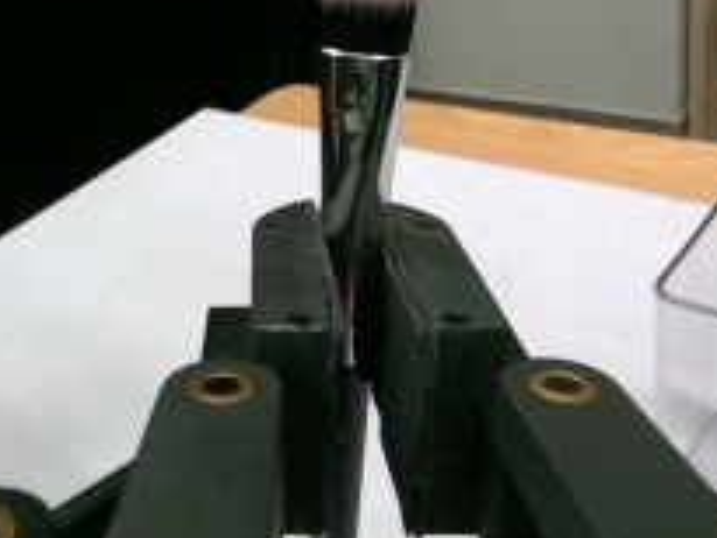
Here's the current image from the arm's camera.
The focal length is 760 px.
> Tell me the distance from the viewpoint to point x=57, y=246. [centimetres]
52 centimetres from the camera.
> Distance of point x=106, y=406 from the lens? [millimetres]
378 millimetres from the camera.
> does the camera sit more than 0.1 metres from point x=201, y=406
no
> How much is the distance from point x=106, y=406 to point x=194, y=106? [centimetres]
Somewhere around 135 centimetres.
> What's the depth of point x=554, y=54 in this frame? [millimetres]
Roughly 1608 millimetres.
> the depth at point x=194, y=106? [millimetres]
Roughly 1635 millimetres.
